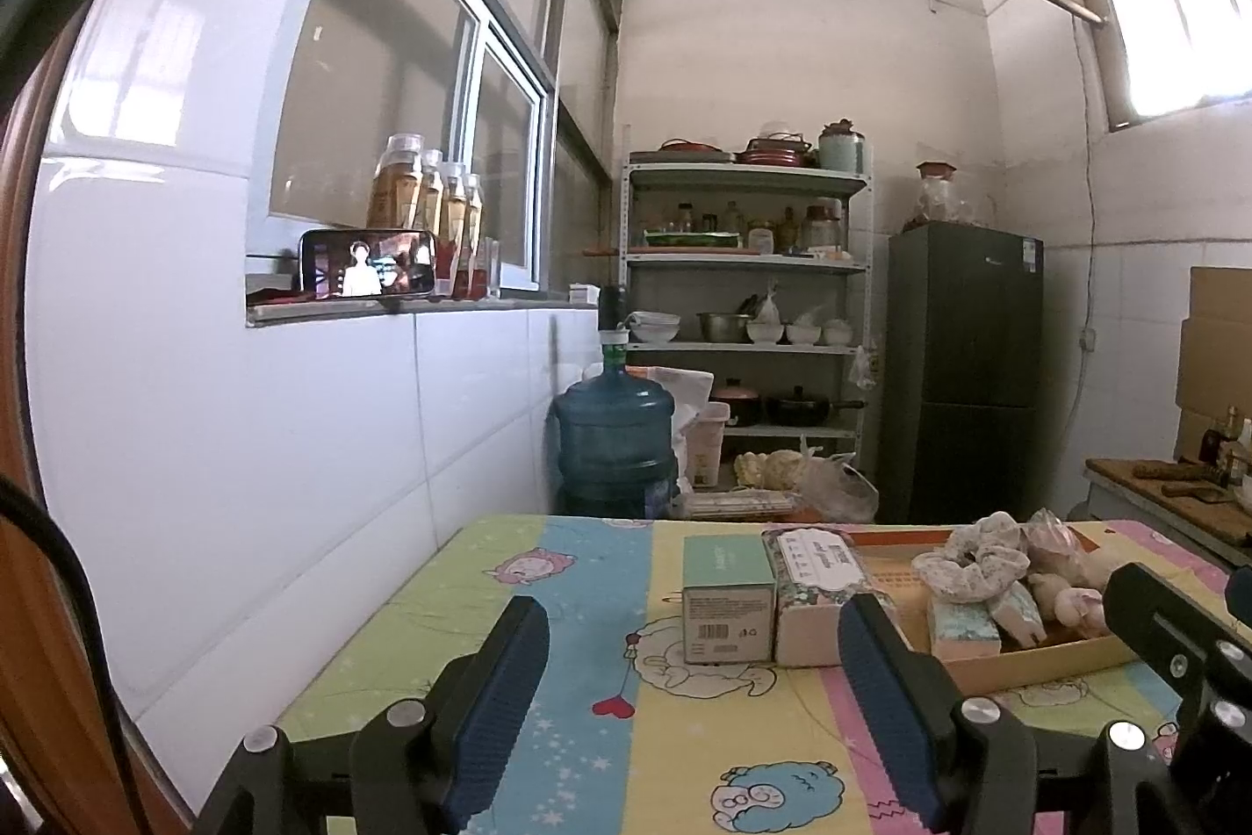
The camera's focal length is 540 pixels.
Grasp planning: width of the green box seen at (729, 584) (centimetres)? roughly 6.3 cm
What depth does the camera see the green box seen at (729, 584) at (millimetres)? roughly 364 mm
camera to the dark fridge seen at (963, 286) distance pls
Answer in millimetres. roughly 1843 mm
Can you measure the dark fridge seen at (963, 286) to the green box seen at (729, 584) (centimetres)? roughly 195.1 cm
